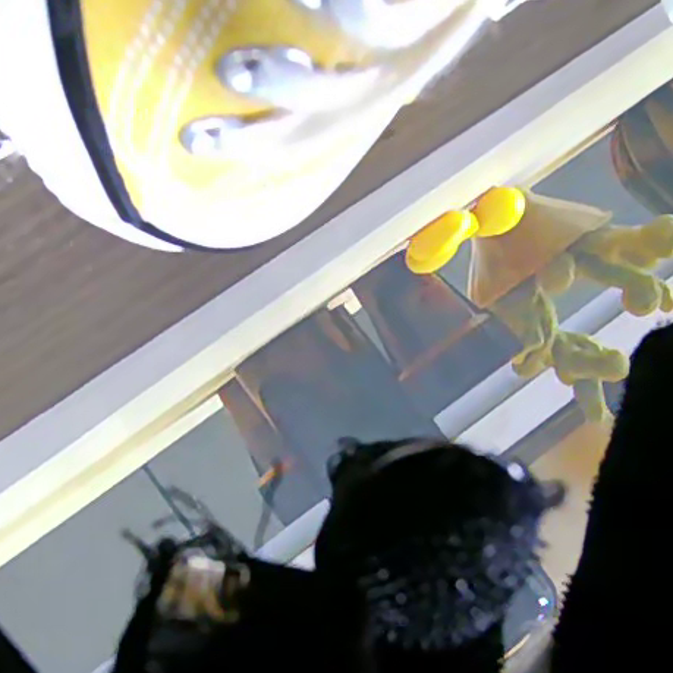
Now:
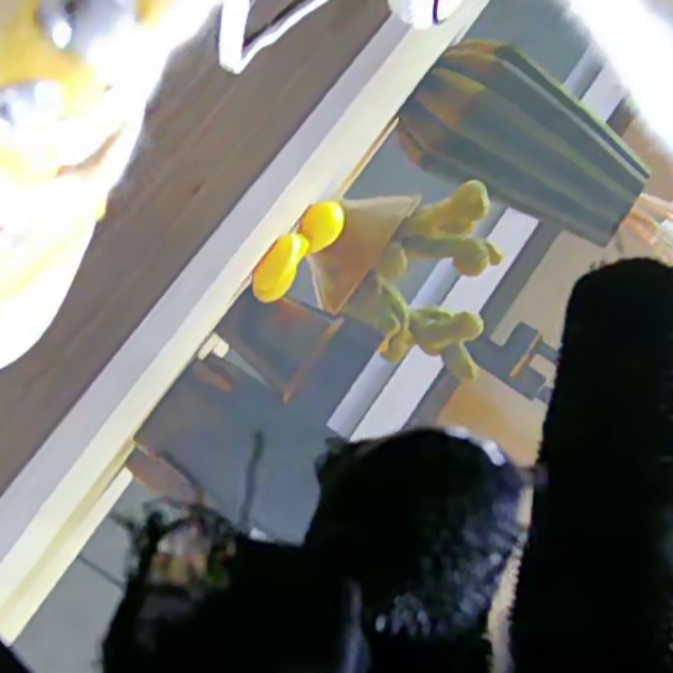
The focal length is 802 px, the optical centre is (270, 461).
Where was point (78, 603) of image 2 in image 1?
[127, 513]
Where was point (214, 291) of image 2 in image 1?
[366, 243]
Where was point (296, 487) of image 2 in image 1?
hidden
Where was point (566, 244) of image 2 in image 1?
out of view
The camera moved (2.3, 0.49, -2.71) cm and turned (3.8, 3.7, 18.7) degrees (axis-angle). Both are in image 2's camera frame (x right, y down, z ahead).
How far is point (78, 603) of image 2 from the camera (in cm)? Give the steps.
Same point in image 1: (127, 513)
Lens distortion: small
With the camera's turn undone = (127, 513) rotated by (-3.8, -3.7, -18.7) degrees = (106, 619)
Disparity in x = 106 - 78 = 28 px
Pixels from centre = 106 - 270 = -164 px
Depth = (focal length * move right - pixels from centre * move ahead) / disparity = (802 * 2.3 - (-164) * (-2.71)) / 28 = (1844.6 - 444.44) / 28 = 1400.16 / 28 = 50.0 cm
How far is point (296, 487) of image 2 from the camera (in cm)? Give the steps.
Same point in image 1: hidden, so can't triangulate
Estimated depth ~ 53.5 cm
